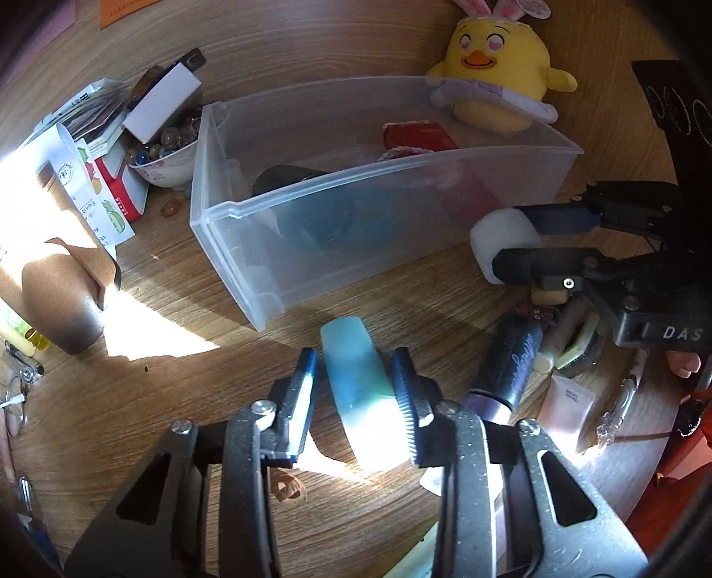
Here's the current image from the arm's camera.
> How far does the point at [204, 403] lie from the point of view of this shot, in cm? A rough figure will do. Use a full sentence.
From the lens, the point at [204, 403] is about 11 cm away.
> Using depth, how far is the point at [411, 501] from the point at [188, 415], in cm? A rough figure will do. Use a full sentence.
The distance of the point at [411, 501] from the point at [188, 415] is about 11 cm.
> What is the direct line distance between the point at [501, 103] and the point at [555, 413], in cm? A rough figure will do. Use a full sentence.
The point at [501, 103] and the point at [555, 413] sit about 29 cm from each other.
